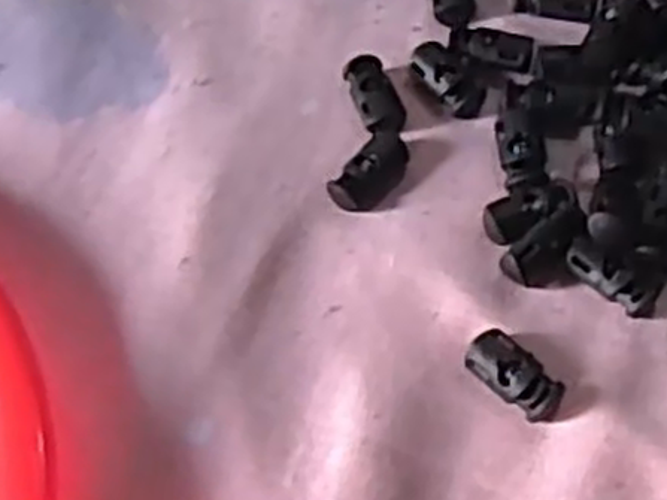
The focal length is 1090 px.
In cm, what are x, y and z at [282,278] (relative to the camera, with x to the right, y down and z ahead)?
(-1.5, 0.8, 32.0)

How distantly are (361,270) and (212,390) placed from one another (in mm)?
58

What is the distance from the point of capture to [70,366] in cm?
29.1

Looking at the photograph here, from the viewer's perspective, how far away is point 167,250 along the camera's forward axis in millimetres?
323

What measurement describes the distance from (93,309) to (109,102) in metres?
0.081

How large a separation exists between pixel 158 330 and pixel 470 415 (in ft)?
0.297

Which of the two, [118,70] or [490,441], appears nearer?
[490,441]

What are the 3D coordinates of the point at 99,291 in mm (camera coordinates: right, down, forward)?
(-68, 12, 314)

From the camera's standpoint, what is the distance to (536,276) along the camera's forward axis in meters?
0.313

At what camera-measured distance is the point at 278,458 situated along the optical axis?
288mm

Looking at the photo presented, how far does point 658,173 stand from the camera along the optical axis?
325 millimetres

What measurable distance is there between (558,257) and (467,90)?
0.219ft

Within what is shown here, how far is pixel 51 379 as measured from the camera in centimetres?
28.5

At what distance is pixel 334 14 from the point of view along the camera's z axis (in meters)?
0.378

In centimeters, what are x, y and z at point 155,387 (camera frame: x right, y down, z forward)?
(-4.9, 3.8, 29.7)

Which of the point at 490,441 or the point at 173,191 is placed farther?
the point at 173,191

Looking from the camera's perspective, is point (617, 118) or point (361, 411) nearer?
point (361, 411)

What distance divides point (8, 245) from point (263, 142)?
0.085 metres

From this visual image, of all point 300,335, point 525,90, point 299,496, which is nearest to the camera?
point 299,496

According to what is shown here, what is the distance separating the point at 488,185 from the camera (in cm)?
33.5

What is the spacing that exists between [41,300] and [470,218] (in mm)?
128

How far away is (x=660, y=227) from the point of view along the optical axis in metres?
0.318

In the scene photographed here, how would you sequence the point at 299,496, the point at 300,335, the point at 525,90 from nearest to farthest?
the point at 299,496 → the point at 300,335 → the point at 525,90
